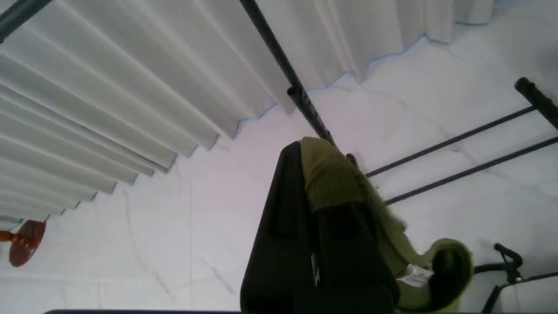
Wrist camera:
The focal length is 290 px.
> Which is farther away in this picture, the spot at column 164, row 185 or the spot at column 119, row 100?
spot at column 164, row 185
> Could you work out the distance between the spot at column 540, row 117 and the spot at column 535, row 64 (feet)? Digits only.
0.8
> What's the distance from my viewpoint to the spot at column 535, row 64 (feet)? Digits only.
3.7
> Which is the far one, the spot at column 376, row 99 or the spot at column 74, row 194?
spot at column 74, row 194
